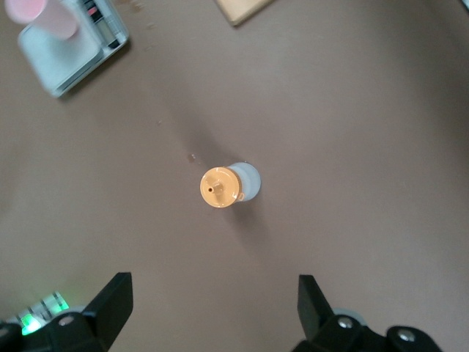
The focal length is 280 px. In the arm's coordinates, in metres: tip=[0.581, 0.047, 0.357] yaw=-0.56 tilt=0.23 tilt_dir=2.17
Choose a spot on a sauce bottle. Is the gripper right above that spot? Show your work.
Sauce bottle: pixel (229, 185)
Going straight down, the gripper lands at: (269, 204)
Gap right in the picture ≈ -0.037 m
Gap up in the picture ≈ 0.044 m
Picture right, in the arm's axes = (cos(yaw), sin(yaw)) = (cos(-0.56), sin(-0.56)) = (0.847, -0.531)
Picture up, in the arm's axes = (-sin(yaw), cos(yaw)) = (0.531, 0.847)
Move = gap right × picture right + gap up × picture up = -0.037 × (0.847, -0.531) + 0.044 × (0.531, 0.847) = (-0.008, 0.057) m
Goal = tip + move = (0.581, 0.047) + (-0.008, 0.057) = (0.573, 0.104) m
Distance to move = √((-0.008)² + 0.057²) = 0.058 m
Lined up (within 0.02 m)? 0.058 ≥ 0.02, so no
